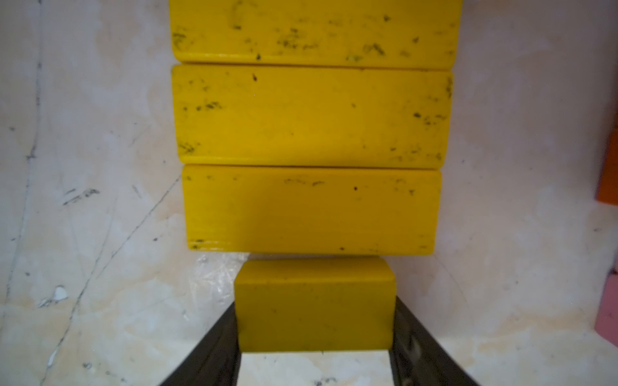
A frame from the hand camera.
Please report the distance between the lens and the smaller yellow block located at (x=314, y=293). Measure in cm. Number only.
8.1
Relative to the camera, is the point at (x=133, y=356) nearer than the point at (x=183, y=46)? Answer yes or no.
no
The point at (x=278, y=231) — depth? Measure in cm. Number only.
7.9
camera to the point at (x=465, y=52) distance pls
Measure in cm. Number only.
8.6
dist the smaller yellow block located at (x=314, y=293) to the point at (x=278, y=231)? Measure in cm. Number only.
2.6
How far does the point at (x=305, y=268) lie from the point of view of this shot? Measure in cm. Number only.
8.7
